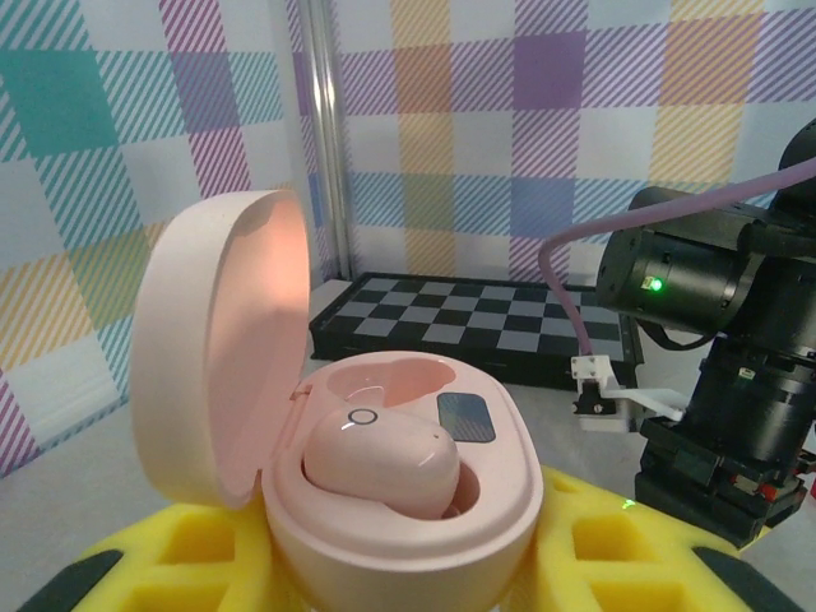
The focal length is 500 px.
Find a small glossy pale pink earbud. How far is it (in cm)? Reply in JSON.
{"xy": [392, 458], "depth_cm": 6.2}
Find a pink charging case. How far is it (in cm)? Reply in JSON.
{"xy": [239, 341], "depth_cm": 7.8}
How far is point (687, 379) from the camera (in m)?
0.509
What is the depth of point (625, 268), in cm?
26.0
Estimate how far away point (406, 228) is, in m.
0.819
